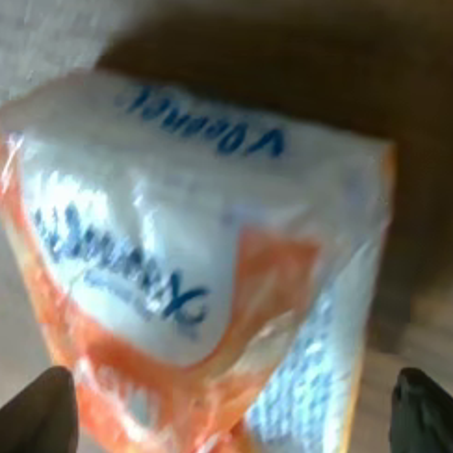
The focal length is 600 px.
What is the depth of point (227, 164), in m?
0.07
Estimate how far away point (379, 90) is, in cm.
7.5
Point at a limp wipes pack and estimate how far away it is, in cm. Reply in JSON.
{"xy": [192, 208], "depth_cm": 6.7}
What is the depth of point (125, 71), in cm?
9.3
